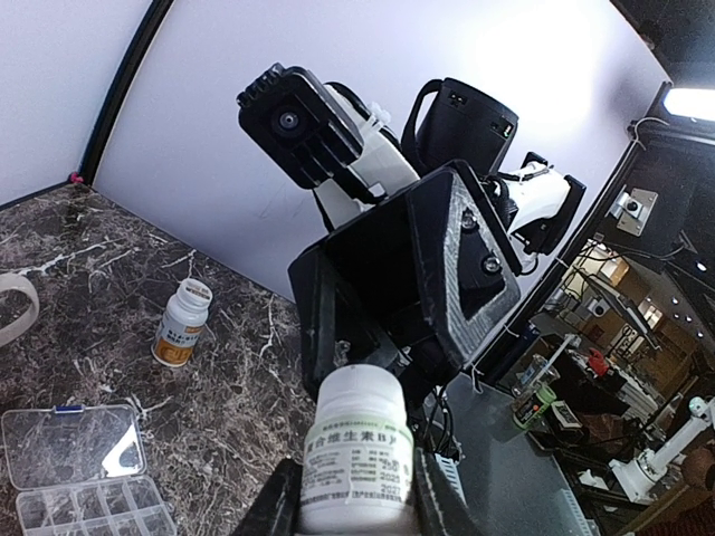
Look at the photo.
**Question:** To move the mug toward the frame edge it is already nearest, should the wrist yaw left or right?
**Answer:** right

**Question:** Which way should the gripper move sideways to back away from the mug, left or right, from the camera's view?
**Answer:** right

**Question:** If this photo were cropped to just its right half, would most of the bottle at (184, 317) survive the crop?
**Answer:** no

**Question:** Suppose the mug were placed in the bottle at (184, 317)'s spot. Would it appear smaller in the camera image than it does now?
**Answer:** yes

